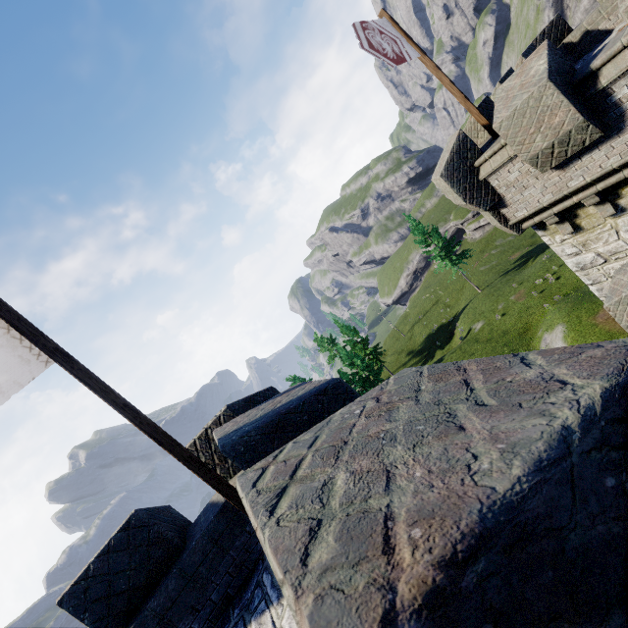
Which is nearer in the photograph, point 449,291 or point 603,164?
point 603,164

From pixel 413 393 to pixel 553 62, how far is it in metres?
9.09

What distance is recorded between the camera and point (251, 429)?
2.88 metres

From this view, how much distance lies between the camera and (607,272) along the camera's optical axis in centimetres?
952

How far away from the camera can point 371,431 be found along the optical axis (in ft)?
4.47

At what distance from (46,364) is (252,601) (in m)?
4.28

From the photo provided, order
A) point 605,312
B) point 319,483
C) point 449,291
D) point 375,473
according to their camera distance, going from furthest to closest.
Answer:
point 449,291 > point 605,312 > point 319,483 > point 375,473

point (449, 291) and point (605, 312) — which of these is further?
point (449, 291)

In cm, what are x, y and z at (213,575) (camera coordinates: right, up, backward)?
(-150, -389, -467)

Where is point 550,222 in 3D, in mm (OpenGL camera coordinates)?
(6887, 2666, -9125)

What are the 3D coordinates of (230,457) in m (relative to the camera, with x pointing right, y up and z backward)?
(-0.74, -1.27, -2.76)

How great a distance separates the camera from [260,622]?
390 centimetres

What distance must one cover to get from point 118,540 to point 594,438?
6043 mm

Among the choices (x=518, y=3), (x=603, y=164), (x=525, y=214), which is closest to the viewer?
(x=603, y=164)

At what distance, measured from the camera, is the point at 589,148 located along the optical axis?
7352mm

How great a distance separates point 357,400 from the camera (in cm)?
196

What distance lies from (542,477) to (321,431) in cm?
115

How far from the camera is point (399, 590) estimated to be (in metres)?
0.57

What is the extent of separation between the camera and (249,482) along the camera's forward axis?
1.49 metres

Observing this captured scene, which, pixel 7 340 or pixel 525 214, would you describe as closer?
pixel 7 340

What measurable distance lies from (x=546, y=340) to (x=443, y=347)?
19.0 meters

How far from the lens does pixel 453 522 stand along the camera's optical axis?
65 centimetres

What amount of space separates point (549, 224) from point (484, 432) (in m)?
10.9
